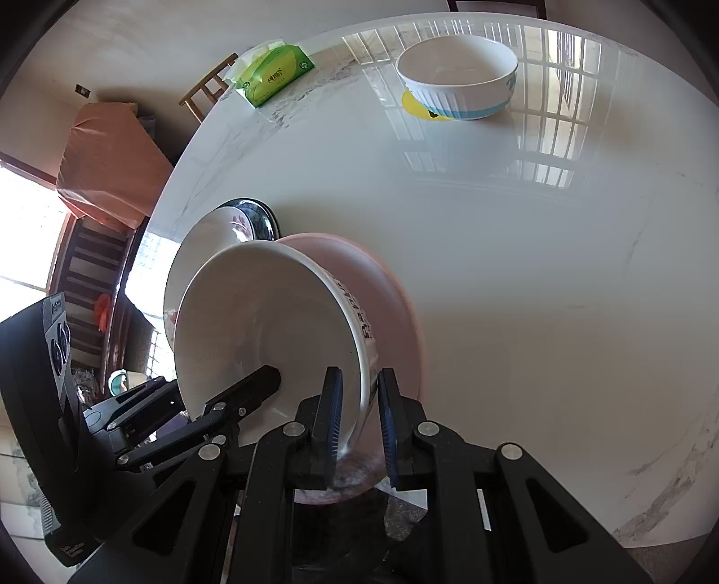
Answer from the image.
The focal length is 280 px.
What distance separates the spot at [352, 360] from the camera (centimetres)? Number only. 15.2
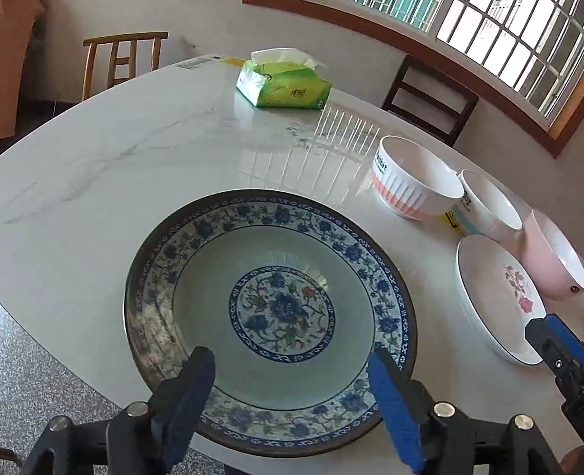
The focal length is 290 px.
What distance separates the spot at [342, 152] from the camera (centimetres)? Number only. 36.3
